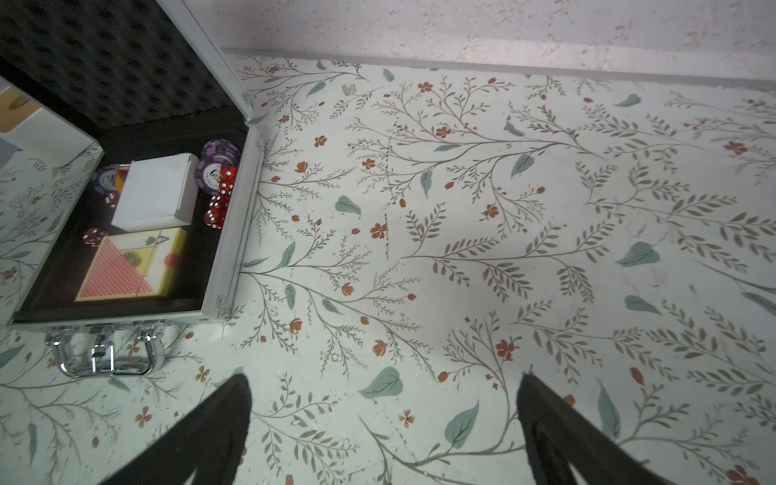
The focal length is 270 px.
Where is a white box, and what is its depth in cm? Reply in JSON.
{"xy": [157, 199], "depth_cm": 29.2}
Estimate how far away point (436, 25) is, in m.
0.36
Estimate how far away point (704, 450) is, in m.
0.17
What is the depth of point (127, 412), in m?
0.23
